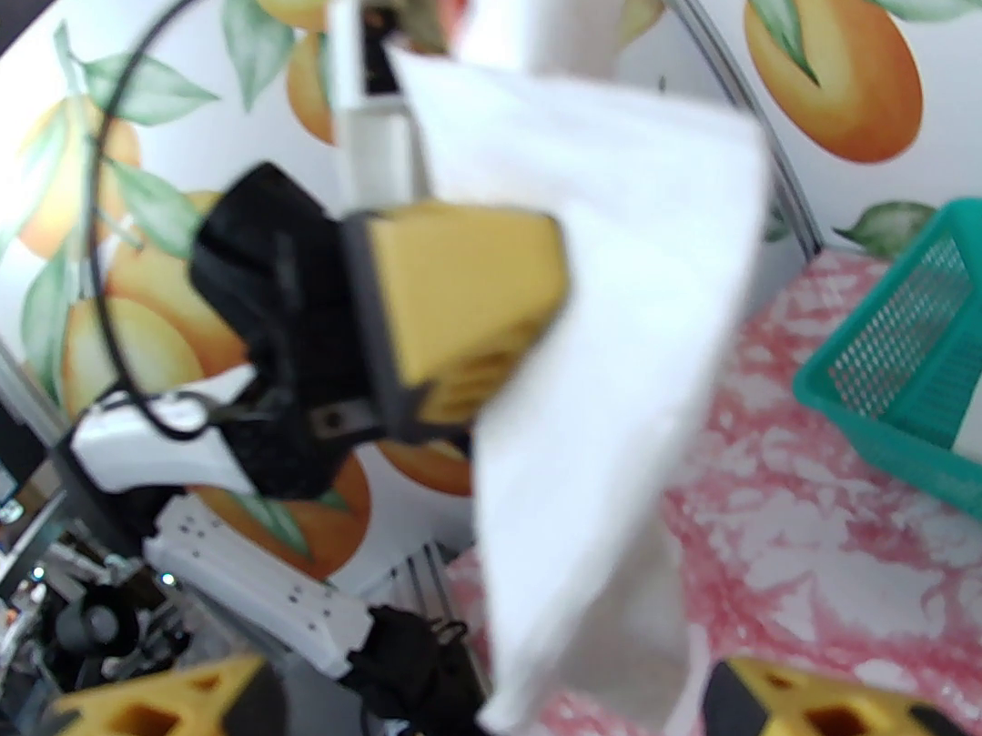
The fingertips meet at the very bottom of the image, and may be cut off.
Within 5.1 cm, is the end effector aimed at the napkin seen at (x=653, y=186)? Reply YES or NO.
NO

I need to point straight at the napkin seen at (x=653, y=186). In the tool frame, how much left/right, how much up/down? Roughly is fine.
right by 2 cm and up by 8 cm

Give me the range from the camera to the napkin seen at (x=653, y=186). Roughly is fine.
8 cm

